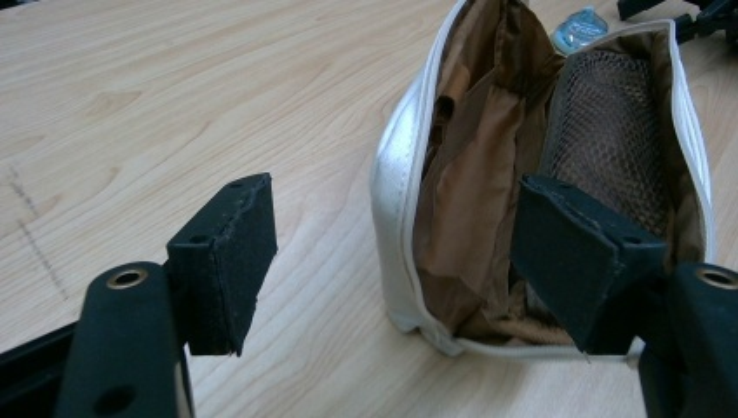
Q1. Along the viewing direction, how far away is pixel <364, 256>?
A1. Its depth is about 21 centimeters.

Q2. Find the distance between pixel <394, 101> and the camera.
A2. 29 centimeters, roughly.

Q3. Give me the depth of pixel <717, 164>.
A3. Somewhere near 28 centimeters.

Q4. What's the distance to pixel <328, 147> from the camera position?
A4. It's 26 centimeters away.

Q5. distance from camera to pixel <11, 141>?
A5. Looks like 24 centimeters.

Q6. Say the depth of pixel <169, 18>.
A6. About 34 centimeters.

